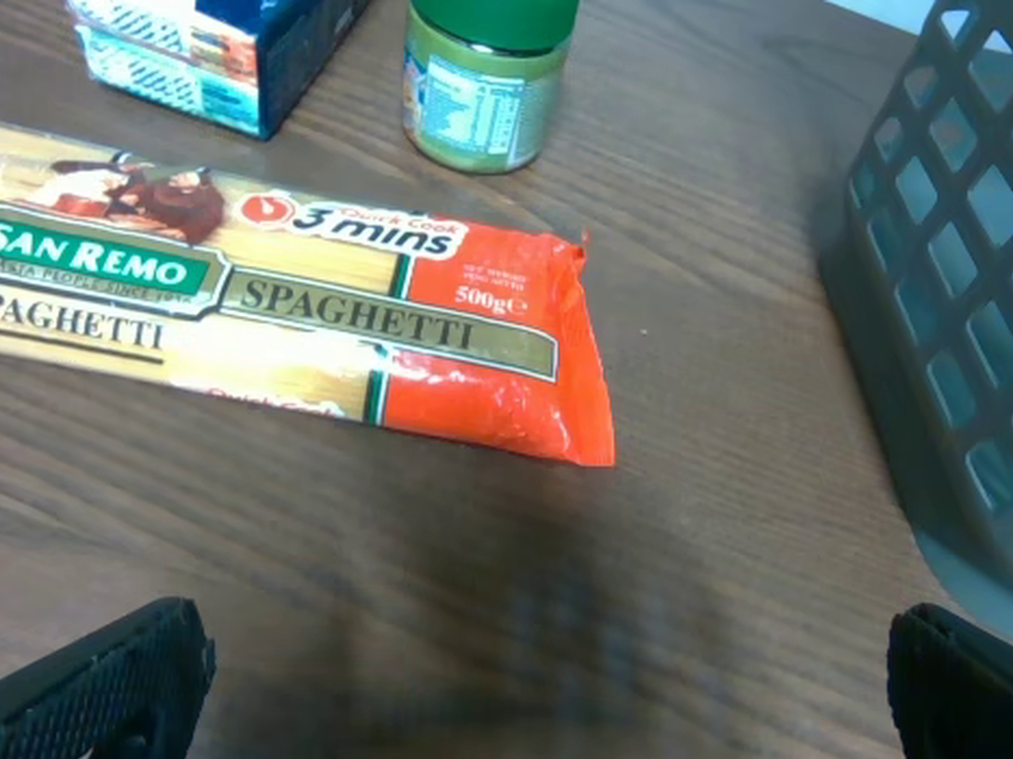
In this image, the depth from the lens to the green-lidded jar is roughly 10.7 in.
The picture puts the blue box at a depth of 10.4 in.
